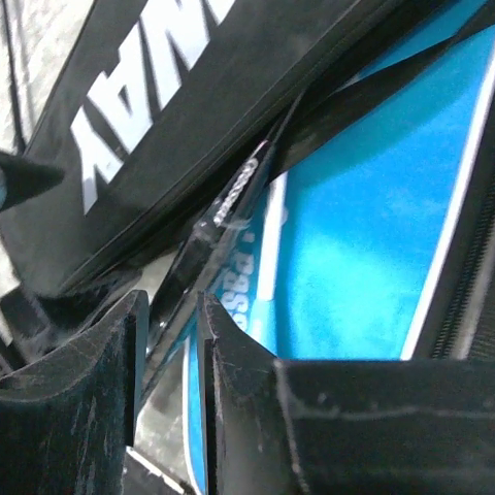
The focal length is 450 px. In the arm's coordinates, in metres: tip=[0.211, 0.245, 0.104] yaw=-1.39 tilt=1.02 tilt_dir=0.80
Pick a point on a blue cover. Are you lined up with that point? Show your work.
Blue cover: pixel (369, 193)
Spot straight below the gripper: (293, 273)
Offset right in the image: about 0.033 m
Offset up in the image: about 0.037 m
Image right, in the arm's axes = (cos(yaw), sin(yaw)) = (cos(-1.39), sin(-1.39)) = (0.180, -0.984)
Image up, in the arm's axes = (-sin(yaw), cos(yaw)) = (0.984, 0.180)
Move = offset right * image right + offset up * image up = 0.033 * (0.180, -0.984) + 0.037 * (0.984, 0.180) = (0.042, -0.026) m
Target = tip + move = (0.211, 0.245) + (0.042, -0.026) = (0.253, 0.219) m
Length of the move = sqrt(0.042^2 + (-0.026)^2) = 0.049 m
Lined up (within 0.02 m)? 0.049 >= 0.02, so no
